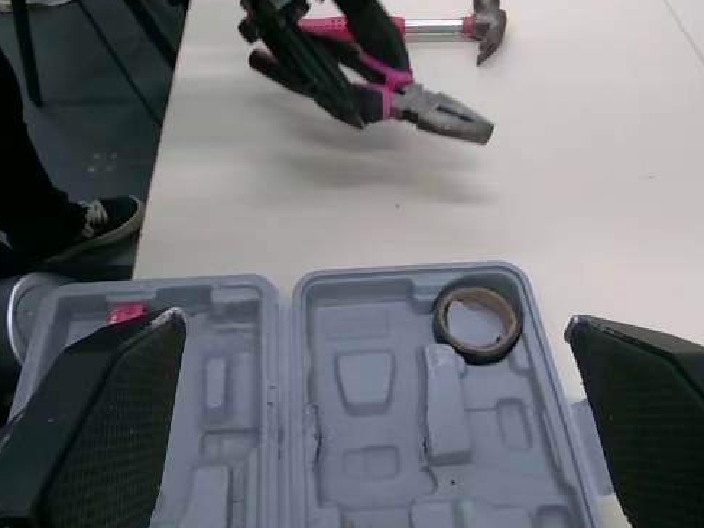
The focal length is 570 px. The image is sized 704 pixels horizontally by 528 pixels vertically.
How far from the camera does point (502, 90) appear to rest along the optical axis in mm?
408

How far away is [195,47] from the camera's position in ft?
1.429

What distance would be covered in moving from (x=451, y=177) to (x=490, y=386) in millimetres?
143

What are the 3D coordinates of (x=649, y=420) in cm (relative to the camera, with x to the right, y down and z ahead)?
(4.1, 2.1, 7.7)

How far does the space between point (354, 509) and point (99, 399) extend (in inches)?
7.76

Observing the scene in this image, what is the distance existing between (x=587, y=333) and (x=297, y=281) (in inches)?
8.96

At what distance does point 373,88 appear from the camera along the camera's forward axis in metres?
0.316

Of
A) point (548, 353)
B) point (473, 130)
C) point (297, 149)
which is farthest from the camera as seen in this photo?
point (297, 149)

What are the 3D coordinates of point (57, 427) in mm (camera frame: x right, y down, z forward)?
(-32, 18, 59)

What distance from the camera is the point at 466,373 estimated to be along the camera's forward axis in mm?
269

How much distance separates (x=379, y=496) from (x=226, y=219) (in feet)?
0.599

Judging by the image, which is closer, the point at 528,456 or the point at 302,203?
the point at 528,456

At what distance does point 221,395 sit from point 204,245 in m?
0.101

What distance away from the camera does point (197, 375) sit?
10.73 inches

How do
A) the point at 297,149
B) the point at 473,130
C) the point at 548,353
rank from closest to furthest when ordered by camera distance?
the point at 548,353
the point at 473,130
the point at 297,149

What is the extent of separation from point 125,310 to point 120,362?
0.225 metres

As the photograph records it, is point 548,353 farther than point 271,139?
No

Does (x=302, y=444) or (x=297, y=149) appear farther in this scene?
(x=297, y=149)

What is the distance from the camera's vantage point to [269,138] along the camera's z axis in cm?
37.6

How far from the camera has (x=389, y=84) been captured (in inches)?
12.74

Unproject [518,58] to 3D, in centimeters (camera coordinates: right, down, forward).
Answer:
(12.3, -15.2, 43.0)

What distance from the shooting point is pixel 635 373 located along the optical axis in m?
0.081

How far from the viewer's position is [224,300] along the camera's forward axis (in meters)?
0.281
